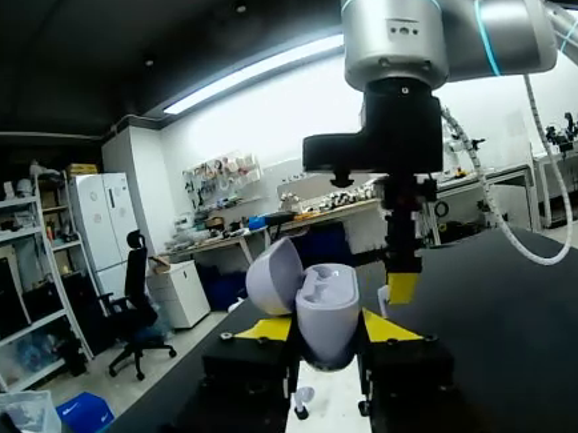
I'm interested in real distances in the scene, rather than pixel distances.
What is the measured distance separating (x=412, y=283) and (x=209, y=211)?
3.570 meters

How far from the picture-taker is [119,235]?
2.961 meters

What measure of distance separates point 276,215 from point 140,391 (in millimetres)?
2081

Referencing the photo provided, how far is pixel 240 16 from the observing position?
2689 millimetres

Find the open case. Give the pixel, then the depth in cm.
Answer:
(326, 313), 9.5 cm

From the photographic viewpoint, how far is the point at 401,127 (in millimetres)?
190

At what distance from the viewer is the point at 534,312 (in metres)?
0.223

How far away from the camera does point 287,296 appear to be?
104 millimetres

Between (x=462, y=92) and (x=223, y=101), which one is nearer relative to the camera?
(x=462, y=92)

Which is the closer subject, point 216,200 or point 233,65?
point 233,65

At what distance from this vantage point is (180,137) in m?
3.708

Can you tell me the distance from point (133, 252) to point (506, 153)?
12.478 ft

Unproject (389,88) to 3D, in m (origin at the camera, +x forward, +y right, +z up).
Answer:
(0.194, 0.076, 0.101)

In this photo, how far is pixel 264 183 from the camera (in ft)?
10.909

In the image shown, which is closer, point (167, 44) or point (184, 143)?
point (167, 44)

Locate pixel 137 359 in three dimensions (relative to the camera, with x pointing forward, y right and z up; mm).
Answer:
(1819, -1260, -1133)

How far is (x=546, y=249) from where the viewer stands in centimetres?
34.0

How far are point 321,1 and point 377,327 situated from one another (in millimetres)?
3470
